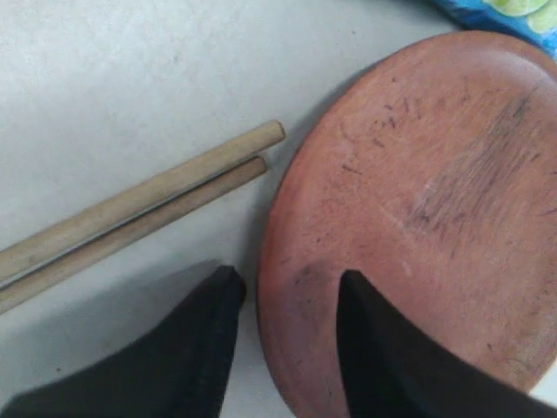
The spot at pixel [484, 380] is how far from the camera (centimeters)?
6.8 cm, roughly.
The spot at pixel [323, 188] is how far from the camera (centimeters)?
12.8 cm, roughly.
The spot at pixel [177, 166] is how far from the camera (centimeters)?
12.3 cm, roughly.
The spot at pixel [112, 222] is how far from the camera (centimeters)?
11.8 cm, roughly.
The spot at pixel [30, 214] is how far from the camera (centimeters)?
11.2 cm, roughly.
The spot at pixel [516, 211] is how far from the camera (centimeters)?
16.0 cm, roughly.
